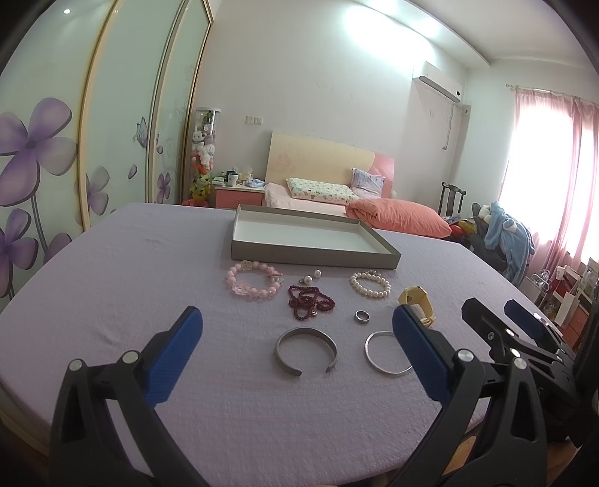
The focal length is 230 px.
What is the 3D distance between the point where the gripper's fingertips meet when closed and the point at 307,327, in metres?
0.138

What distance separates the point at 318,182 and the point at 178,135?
146.6cm

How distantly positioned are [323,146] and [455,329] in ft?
7.554

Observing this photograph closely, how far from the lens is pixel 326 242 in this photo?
1.670 feet

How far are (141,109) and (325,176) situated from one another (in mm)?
1903

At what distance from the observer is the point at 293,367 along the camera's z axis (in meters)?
0.198

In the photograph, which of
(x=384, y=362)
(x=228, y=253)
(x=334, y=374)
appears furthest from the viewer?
(x=228, y=253)

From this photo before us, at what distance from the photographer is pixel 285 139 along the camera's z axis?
2.169 metres

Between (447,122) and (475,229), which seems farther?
(447,122)

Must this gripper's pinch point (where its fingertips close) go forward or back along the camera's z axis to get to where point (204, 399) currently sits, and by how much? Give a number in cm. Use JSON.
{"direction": "forward", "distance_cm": 2.2}

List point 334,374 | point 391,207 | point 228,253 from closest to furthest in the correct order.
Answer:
point 334,374 < point 228,253 < point 391,207

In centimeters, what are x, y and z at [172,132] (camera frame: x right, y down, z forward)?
(-107.1, -94.8, 157.1)

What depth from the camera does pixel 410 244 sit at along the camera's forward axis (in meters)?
0.617

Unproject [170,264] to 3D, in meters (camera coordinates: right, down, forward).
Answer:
(-0.200, 0.031, 0.320)

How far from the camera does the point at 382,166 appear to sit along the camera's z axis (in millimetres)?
2489

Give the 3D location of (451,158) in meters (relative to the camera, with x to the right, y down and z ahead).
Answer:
(2.278, -1.282, 2.705)

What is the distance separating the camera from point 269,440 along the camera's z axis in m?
0.132

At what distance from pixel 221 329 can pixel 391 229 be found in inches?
53.65

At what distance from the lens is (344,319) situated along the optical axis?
0.946 ft

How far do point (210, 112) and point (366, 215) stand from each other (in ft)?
5.604

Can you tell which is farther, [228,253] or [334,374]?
[228,253]

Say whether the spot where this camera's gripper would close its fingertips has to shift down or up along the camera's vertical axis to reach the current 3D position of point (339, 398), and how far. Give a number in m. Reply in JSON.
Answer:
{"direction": "down", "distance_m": 0.111}

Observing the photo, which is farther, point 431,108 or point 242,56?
point 431,108

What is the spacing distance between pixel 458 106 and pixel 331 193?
2.670 meters

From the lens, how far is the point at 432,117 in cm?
238.4

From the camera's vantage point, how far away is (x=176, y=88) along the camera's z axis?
1.352 m

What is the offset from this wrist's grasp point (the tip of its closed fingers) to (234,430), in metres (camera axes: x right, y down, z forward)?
(-0.051, 0.114, 0.004)
